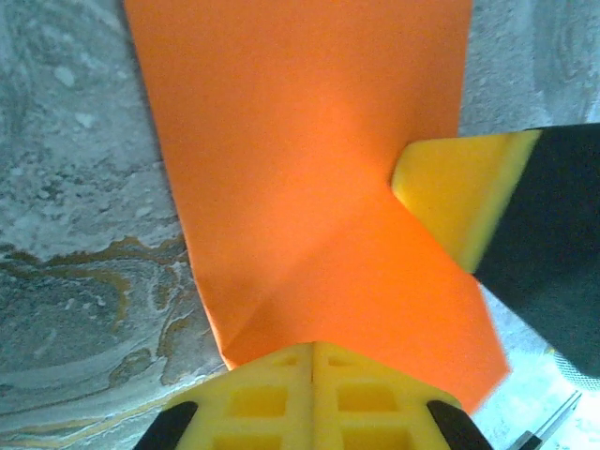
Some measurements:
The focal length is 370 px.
In terms of distance to the camera, which is greater: point (142,426) or point (114,150)? Return JSON.

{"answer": "point (142,426)"}

Any idea how far point (563,202) is from point (278,71) in cm? Return JSON.

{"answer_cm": 6.5}

How much distance separates the camera from point (220,364) in cm? Return JSON.

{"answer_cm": 9.8}

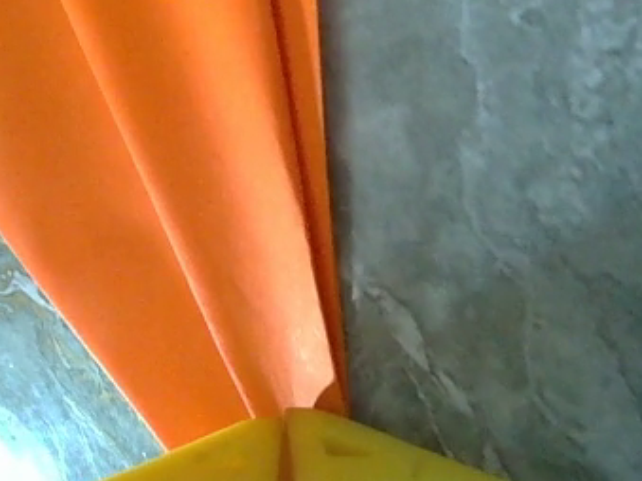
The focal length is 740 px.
In terms of distance to the camera, which is greater: point (71,173) or point (196,457)? Return JSON.

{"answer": "point (71,173)"}

Any idea how far point (196,457) is from point (372,428) in cm? Return JSON.

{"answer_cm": 2.2}

How much distance separates the camera from point (211,127) in cm? Return JSON.

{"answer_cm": 8.7}

